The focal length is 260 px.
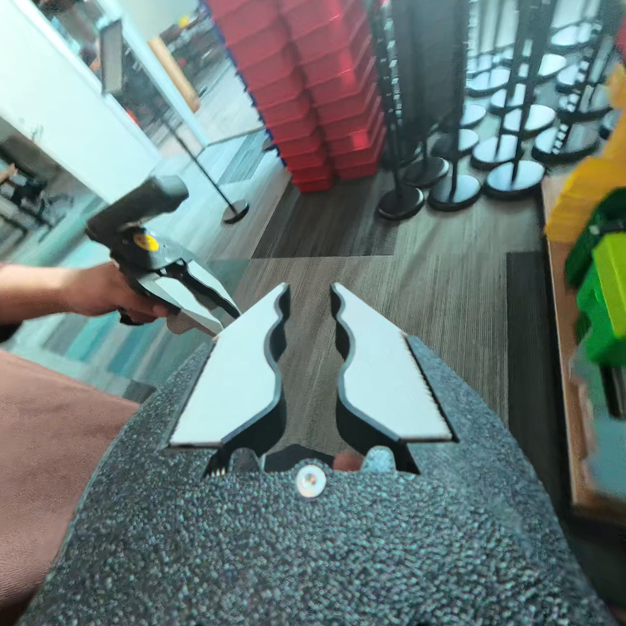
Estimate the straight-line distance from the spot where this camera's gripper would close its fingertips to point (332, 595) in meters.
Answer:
0.127

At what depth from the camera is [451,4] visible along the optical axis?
4.303 feet

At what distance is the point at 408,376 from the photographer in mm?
80

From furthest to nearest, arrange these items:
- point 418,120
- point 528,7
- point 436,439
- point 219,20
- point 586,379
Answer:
1. point 418,120
2. point 219,20
3. point 528,7
4. point 586,379
5. point 436,439

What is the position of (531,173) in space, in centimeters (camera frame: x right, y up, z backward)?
(98.8, 63.1, -118.9)

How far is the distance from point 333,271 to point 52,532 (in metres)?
1.288

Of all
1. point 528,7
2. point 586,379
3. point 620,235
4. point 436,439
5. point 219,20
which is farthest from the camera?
point 219,20

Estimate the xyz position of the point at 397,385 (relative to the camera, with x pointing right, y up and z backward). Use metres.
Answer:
(0.025, -0.021, -0.077)

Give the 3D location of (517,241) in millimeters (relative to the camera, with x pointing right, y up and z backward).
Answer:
(858, 299, -1104)

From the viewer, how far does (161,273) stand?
0.296m

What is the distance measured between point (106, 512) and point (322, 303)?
1.282 meters

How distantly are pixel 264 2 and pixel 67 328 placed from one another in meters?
2.562

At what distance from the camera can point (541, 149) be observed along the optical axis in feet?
4.096

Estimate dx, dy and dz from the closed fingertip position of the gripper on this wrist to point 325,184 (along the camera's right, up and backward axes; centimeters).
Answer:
(8.7, 85.1, -161.7)

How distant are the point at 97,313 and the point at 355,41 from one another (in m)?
1.623

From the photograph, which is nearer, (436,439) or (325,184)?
(436,439)

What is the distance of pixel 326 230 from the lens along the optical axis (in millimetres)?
1599

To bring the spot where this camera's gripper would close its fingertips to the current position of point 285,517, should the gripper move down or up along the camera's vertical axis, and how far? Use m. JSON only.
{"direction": "down", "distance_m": 0.050}

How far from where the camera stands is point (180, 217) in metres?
2.461

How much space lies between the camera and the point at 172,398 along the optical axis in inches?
2.85

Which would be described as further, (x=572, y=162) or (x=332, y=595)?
(x=572, y=162)

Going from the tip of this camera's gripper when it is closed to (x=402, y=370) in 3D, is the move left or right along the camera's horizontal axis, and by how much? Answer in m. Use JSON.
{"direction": "right", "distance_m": 0.029}

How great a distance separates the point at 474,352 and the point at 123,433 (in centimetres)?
109.7

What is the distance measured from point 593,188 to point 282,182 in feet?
5.966

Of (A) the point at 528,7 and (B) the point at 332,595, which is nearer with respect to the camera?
(B) the point at 332,595

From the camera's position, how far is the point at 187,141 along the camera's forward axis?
11.683 feet

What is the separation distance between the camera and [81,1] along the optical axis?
3.905 meters
